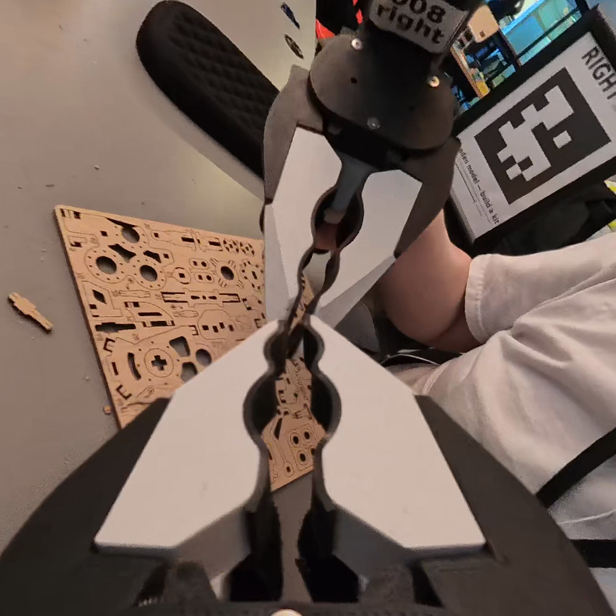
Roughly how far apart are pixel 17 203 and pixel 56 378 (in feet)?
0.282

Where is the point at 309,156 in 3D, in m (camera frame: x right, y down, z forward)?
(0.000, -0.065, 0.191)

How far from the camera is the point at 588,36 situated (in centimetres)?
68.0

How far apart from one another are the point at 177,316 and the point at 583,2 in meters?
6.833

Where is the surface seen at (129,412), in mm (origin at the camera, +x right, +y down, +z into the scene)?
(-80, 48, 171)

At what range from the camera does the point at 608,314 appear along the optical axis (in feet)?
0.974

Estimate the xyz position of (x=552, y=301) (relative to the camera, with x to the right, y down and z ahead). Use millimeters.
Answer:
(205, -1, 344)

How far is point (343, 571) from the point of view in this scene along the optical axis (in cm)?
20.9

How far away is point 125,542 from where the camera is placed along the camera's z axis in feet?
0.196

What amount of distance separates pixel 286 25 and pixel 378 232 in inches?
21.52

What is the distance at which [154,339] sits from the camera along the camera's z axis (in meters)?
0.201

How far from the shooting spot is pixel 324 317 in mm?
172

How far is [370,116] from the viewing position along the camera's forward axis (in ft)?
0.653

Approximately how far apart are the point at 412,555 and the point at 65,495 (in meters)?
0.061

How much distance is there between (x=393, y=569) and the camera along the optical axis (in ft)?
0.184

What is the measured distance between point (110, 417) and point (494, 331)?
13.72 inches

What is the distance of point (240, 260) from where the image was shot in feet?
0.935
